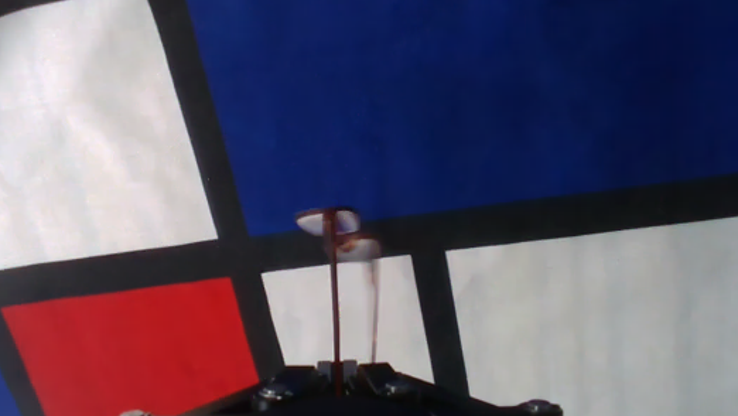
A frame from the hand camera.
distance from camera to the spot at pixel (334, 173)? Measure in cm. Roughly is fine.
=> It's about 38 centimeters away.
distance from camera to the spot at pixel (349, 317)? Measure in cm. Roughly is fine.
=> It's about 41 centimeters away.
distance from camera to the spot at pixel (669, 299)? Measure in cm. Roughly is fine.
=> It's about 38 centimeters away.
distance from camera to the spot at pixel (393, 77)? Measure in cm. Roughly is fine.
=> It's about 35 centimeters away.
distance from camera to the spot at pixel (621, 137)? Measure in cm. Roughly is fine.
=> It's about 35 centimeters away.
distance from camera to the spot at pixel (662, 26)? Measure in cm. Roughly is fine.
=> It's about 33 centimeters away.
